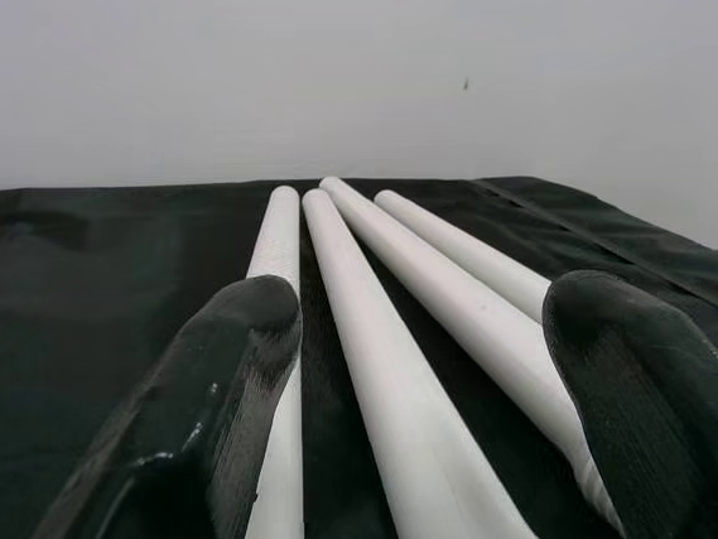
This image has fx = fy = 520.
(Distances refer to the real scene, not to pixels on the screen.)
How far is pixel <275, 183> from pixel <99, 352>? -> It's about 299 mm.
what's the real distance pixel <150, 191> to pixel <490, 535> -> Roughly 418 mm.
Order pixel <68, 309> and pixel <533, 216> by distance to the camera: which is closest? -> Pixel <68, 309>, by the look of it.
Depth ordering question: pixel <275, 183> in front of pixel <99, 352> relative to the camera? Return a boolean. -> False
Which is at a greater distance from the camera, pixel <538, 224> or pixel <490, 535>? -> I'd go with pixel <538, 224>.
How far away from the viewer does pixel <150, 191> sit? -> Close to 464 mm.
